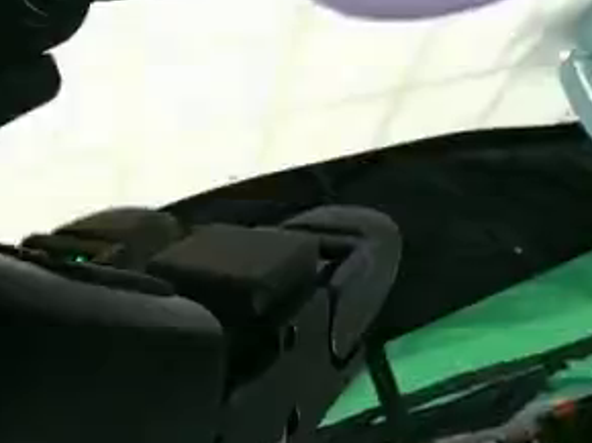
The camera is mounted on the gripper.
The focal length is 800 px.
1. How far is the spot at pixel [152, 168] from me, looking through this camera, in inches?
19.7 in
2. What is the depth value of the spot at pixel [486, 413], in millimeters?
1383 mm
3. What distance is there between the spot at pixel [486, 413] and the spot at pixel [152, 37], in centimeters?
115.4 cm
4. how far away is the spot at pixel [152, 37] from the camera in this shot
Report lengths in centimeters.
37.1 cm
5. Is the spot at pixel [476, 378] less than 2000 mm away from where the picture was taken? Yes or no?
yes
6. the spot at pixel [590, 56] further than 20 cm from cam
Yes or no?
yes
